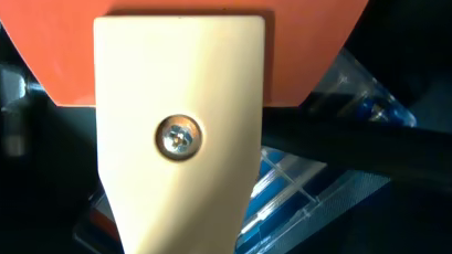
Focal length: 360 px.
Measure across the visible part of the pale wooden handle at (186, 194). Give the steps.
Physical span ~ 2.8 cm
Edges: (107, 194), (249, 194)
Apparent span = 249 - 107 = 142 px
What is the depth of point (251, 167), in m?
0.069
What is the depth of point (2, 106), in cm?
15.0
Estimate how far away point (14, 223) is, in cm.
14.9
